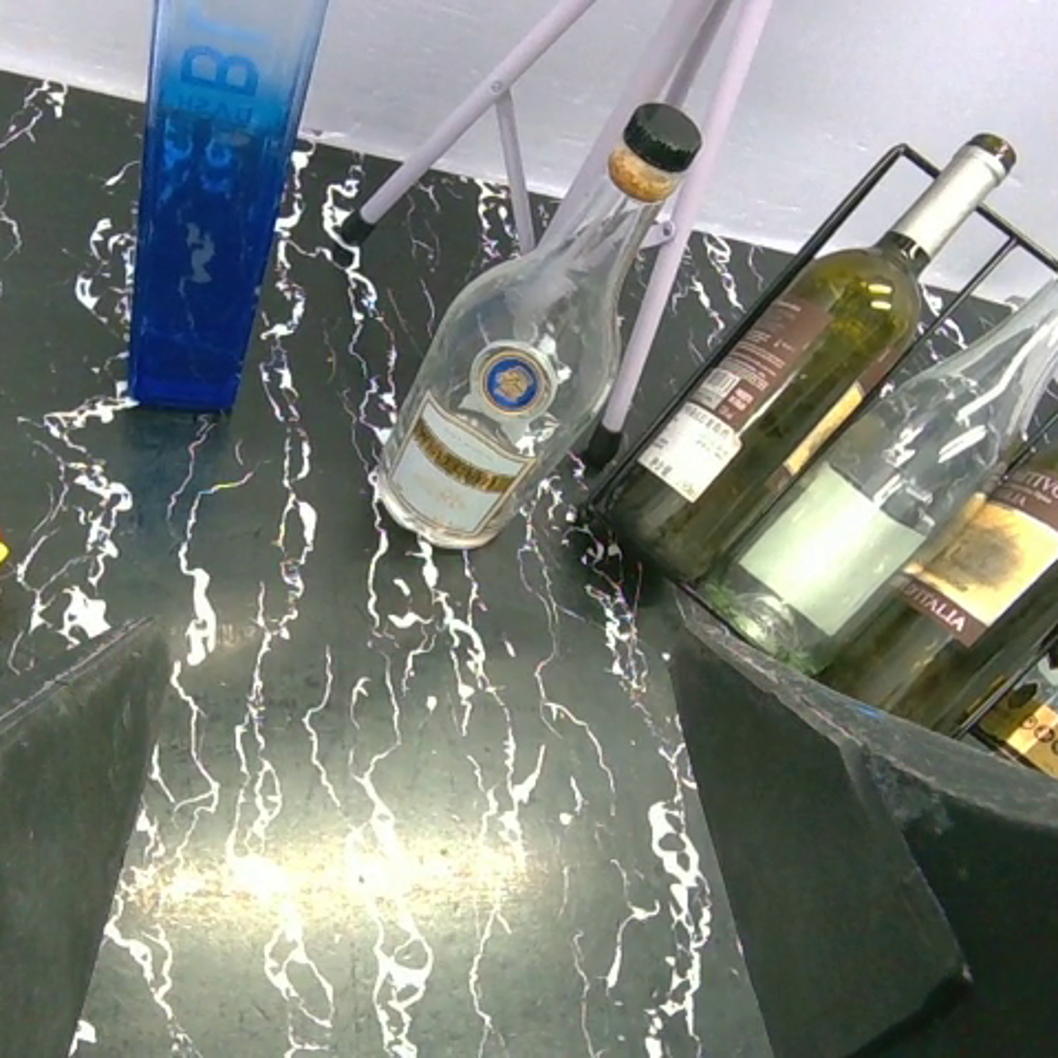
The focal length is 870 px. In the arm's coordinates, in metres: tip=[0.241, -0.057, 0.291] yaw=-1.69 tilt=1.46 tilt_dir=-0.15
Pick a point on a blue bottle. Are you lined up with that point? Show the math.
Blue bottle: at (234, 60)
Spot straight below the gripper: (209, 911)
Offset right in the image ≈ -0.057 m (measured in the arm's xy plane; from this camera angle, the point appears right of the landing spot)
Offset up in the image ≈ 0.260 m
Image right, in the arm's axes = (cos(yaw), sin(yaw)) = (cos(-1.69), sin(-1.69)) = (-0.119, -0.993)
Image up, in the arm's axes = (-sin(yaw), cos(yaw)) = (0.993, -0.119)
Move = offset right × image right + offset up × image up = -0.057 × (-0.119, -0.993) + 0.260 × (0.993, -0.119) = (0.265, 0.026) m
Goal = tip + move = (0.241, -0.057) + (0.265, 0.026) = (0.506, -0.031) m
Length of the move = √(0.265² + 0.026²) = 0.266 m
Lined up (within 0.02 m)? 0.266 ≥ 0.02, so no
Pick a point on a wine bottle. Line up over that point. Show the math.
Wine bottle: at (840, 325)
Spot straight below the gripper: (209, 911)
Offset right in the image ≈ 0.273 m
Offset up in the image ≈ 0.284 m
Image right, in the arm's axes = (cos(yaw), sin(yaw)) = (cos(-1.69), sin(-1.69)) = (-0.119, -0.993)
Image up, in the arm's axes = (-sin(yaw), cos(yaw)) = (0.993, -0.119)
Move = offset right × image right + offset up × image up = 0.273 × (-0.119, -0.993) + 0.284 × (0.993, -0.119) = (0.250, -0.305) m
Goal = tip + move = (0.241, -0.057) + (0.250, -0.305) = (0.491, -0.362) m
Length of the move = √(0.250² + (-0.305)²) = 0.394 m
Lined up to begin with (within 0.02 m)? 0.394 ≥ 0.02, so no
